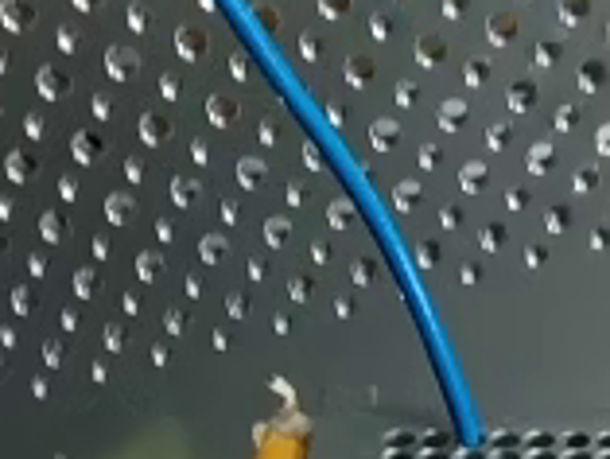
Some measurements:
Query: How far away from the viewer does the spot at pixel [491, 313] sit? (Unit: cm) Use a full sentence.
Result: From where the picture was taken, the spot at pixel [491, 313] is about 35.2 centimeters away.
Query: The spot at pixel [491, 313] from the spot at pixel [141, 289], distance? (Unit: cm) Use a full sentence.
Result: The direct distance between the spot at pixel [491, 313] and the spot at pixel [141, 289] works out to 10.5 centimeters.
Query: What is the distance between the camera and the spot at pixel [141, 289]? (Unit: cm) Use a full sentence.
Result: The spot at pixel [141, 289] lies at roughly 36.2 centimeters from the camera.
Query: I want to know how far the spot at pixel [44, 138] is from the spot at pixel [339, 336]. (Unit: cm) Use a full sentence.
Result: The actual distance between the spot at pixel [44, 138] and the spot at pixel [339, 336] is close to 10.2 centimeters.
